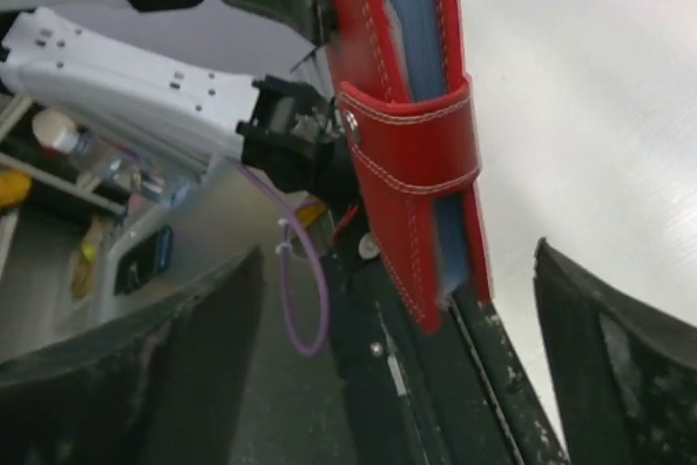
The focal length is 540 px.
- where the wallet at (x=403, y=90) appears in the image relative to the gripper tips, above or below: above
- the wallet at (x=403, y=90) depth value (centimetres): 11.1
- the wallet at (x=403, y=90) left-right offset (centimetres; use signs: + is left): -0.3
